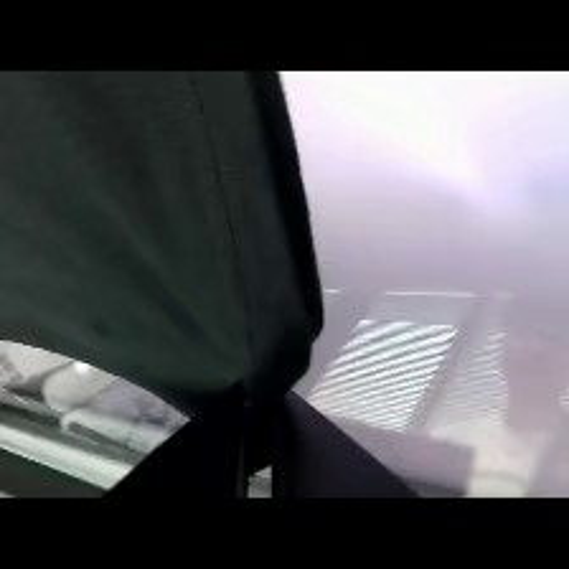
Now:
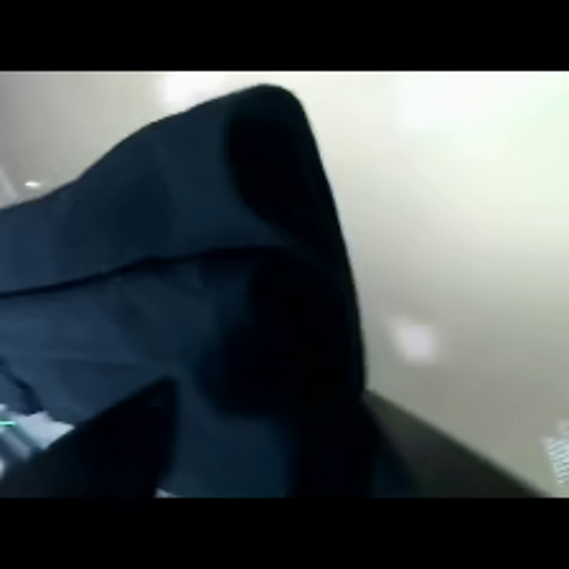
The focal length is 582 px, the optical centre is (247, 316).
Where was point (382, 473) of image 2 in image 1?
on the gripper
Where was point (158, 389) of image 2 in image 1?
on the gripper
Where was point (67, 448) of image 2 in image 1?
on the gripper
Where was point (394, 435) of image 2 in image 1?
on the gripper
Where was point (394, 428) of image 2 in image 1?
on the gripper
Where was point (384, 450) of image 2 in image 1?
on the gripper
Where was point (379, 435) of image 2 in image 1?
on the gripper
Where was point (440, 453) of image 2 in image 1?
on the gripper
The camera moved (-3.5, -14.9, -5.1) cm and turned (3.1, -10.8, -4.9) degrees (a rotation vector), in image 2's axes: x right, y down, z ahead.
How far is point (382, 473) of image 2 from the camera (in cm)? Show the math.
In image 1: it moves with the camera, so can't triangulate
Depth: about 13.1 cm
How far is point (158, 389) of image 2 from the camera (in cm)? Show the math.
In image 1: it moves with the camera, so can't triangulate
Depth: about 15.2 cm
